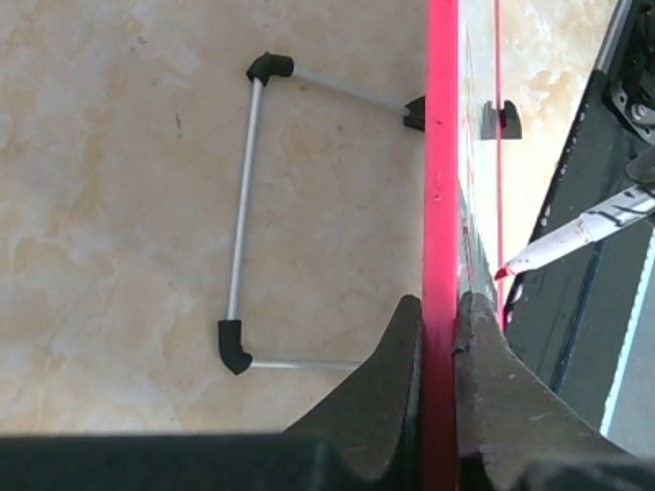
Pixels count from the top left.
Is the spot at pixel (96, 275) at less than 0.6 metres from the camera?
yes
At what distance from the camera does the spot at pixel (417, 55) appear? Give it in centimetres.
approximately 42.6 centimetres
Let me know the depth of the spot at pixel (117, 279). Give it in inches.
approximately 12.5 inches
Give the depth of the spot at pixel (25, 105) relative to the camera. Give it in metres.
approximately 0.304 metres
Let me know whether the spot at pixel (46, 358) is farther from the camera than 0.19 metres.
yes
